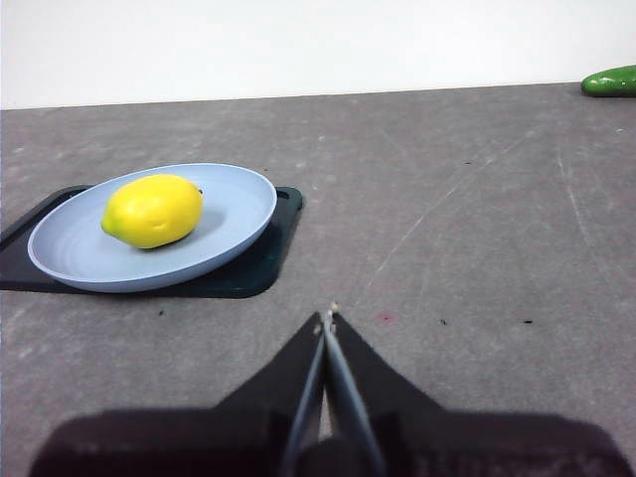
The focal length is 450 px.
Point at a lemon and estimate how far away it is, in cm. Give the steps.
Pixel: (153, 211)
Edges: (152, 175), (152, 247)
Span in pixels = 247 - 175 = 72 px
Real span ~ 5.8 cm
Distance = focal length * real span / span in pixels = 450 * 5.8 / 72 = 36.2 cm
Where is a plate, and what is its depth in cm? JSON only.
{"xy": [70, 247], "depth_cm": 37.4}
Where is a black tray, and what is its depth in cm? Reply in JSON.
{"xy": [250, 273], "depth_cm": 34.0}
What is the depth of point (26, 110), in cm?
78.7
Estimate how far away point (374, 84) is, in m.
0.726
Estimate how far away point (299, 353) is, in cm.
10.1
